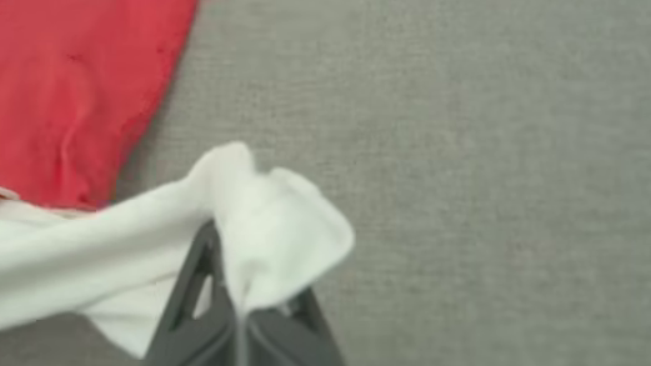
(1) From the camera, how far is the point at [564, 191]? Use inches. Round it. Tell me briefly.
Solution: Approximately 9 in.
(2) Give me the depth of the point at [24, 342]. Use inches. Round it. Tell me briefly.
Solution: Maybe 8 in.
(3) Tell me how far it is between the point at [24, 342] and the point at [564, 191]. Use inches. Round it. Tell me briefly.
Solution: Around 8 in, point to point.
